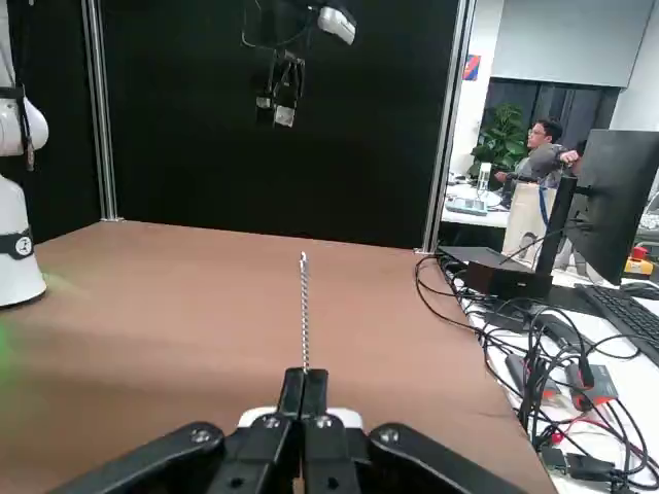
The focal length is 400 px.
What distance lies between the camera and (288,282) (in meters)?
1.052

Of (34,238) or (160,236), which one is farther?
(160,236)

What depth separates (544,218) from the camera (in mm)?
1390

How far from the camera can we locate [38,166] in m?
1.142

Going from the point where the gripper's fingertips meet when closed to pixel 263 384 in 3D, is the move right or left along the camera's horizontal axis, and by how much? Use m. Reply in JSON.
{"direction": "left", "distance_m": 0.101}

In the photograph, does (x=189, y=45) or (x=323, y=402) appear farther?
(x=189, y=45)

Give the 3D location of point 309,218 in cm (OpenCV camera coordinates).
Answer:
(-7.7, -10.8, 143.3)

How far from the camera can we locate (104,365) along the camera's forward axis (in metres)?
0.651

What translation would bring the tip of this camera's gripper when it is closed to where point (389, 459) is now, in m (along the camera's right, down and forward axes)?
(0.023, -0.003, -0.059)

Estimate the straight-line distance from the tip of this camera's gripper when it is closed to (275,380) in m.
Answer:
0.530

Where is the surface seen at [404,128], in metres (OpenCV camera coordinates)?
(0.241, -0.397, 1.309)

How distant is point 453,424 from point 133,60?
55.75 inches

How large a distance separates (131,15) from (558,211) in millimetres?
1432

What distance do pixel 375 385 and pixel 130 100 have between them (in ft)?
4.138

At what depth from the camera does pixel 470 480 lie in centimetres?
8.5

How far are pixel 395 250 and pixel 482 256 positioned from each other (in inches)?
12.86

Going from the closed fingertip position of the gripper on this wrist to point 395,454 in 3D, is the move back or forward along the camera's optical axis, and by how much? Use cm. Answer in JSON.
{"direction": "back", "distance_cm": 6.1}

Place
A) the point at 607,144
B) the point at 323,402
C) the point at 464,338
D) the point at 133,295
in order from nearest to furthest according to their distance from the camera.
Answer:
the point at 323,402
the point at 464,338
the point at 133,295
the point at 607,144

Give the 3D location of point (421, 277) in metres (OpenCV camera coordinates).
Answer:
(0.267, 0.084, 1.173)

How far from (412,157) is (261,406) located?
0.993 metres

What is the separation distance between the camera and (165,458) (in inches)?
3.65

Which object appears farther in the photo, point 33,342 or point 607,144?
point 607,144

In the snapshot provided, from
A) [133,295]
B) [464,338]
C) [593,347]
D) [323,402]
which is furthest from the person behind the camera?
[133,295]

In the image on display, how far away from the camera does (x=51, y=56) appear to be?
1141mm

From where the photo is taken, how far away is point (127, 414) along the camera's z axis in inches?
21.77

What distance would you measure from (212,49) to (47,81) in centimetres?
48.4

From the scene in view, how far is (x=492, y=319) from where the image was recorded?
926 mm
